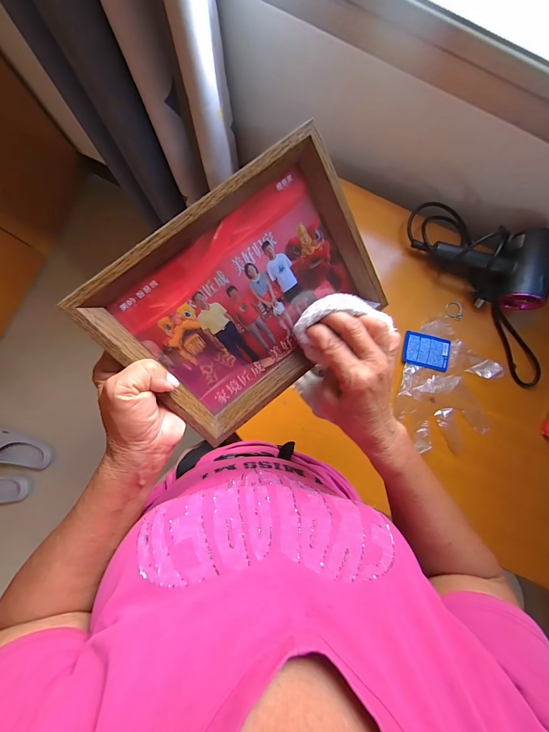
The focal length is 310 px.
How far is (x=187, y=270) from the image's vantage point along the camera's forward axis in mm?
251

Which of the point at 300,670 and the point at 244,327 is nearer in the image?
the point at 300,670

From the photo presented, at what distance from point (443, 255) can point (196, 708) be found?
63.8 centimetres

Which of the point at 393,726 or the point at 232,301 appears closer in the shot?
the point at 393,726

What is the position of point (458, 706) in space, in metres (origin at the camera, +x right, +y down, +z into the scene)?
(0.096, 0.178, 0.165)

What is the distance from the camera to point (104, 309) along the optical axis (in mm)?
235

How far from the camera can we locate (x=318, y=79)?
24.70 inches

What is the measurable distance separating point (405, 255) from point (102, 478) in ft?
2.049

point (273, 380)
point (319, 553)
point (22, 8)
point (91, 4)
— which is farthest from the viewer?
point (22, 8)

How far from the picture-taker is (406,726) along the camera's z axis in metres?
0.150

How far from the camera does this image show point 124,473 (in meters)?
0.250

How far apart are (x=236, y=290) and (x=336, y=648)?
25.3cm

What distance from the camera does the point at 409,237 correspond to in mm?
584

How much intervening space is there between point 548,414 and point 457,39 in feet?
2.093

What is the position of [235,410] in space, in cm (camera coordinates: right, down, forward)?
(-3.8, 4.3, 30.6)

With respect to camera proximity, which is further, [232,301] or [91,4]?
[91,4]

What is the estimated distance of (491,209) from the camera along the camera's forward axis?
575mm

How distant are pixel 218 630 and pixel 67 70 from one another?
80.5 centimetres

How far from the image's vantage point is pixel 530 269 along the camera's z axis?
0.537 m

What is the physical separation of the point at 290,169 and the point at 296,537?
0.289 m

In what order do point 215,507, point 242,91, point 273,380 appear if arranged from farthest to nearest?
point 242,91, point 273,380, point 215,507

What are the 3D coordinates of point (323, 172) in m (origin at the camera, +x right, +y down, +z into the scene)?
(0.039, -0.155, 0.252)

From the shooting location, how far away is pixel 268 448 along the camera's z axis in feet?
1.510
